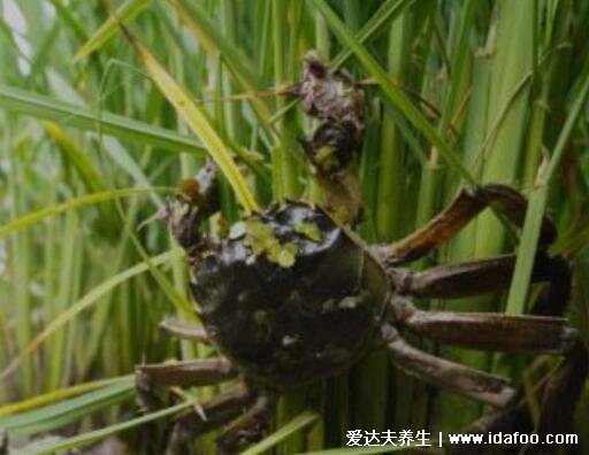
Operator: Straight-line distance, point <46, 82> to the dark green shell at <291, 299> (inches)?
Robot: 8 in
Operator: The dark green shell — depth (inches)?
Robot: 20 in
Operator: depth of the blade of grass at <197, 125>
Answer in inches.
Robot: 20 in
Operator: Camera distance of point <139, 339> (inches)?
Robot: 25 in
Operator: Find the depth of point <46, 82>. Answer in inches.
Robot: 26 in
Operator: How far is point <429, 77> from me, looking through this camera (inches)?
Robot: 21 in
